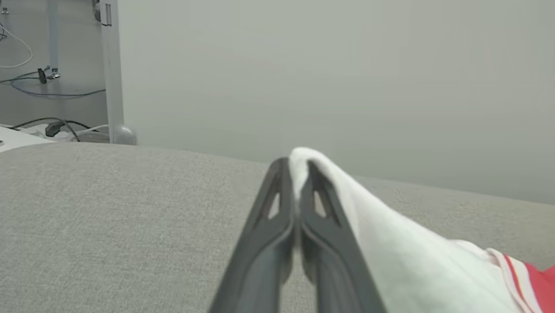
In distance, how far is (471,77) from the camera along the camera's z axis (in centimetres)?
56.9

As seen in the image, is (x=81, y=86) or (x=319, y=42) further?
(x=81, y=86)

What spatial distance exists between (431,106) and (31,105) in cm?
124.4

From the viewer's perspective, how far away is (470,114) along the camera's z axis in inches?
23.67

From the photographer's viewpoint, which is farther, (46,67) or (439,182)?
(46,67)

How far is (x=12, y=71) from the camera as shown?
1.44 m

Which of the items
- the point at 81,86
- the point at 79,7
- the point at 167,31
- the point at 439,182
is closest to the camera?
the point at 167,31

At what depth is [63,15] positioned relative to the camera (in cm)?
222.7

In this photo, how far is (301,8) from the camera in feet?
1.80

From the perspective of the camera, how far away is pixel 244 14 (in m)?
0.56

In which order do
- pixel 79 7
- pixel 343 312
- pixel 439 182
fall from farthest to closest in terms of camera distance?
1. pixel 79 7
2. pixel 439 182
3. pixel 343 312

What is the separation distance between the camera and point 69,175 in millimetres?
365

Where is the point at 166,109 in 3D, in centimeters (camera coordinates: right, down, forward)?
(-19.6, -8.3, 66.4)

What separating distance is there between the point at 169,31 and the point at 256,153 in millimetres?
251

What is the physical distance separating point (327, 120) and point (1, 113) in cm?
109.0

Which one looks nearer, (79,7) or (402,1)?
(402,1)

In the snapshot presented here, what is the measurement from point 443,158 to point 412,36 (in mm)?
222

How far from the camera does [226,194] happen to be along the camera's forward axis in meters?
0.36

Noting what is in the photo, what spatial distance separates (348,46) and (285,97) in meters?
0.13

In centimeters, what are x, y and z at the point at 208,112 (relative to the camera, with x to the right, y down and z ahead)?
(-11.9, -7.8, 65.4)

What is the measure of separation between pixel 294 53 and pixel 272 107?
0.327 ft

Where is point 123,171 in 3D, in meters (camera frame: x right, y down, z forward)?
(-0.154, 0.014, 0.380)

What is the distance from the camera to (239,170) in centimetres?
40.9
